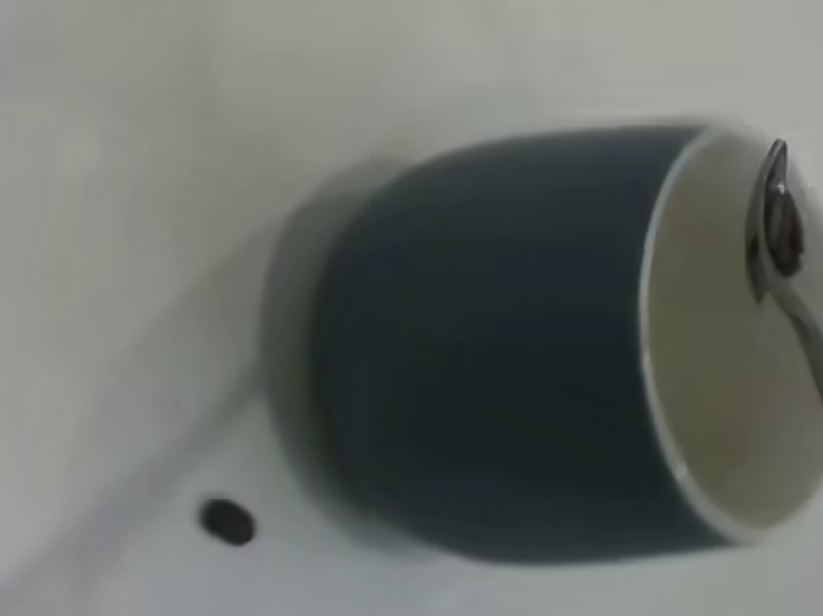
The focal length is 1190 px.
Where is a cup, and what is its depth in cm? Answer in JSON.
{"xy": [558, 381], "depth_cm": 22.0}
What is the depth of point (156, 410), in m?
0.24
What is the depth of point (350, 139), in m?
0.28
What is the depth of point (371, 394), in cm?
25.2
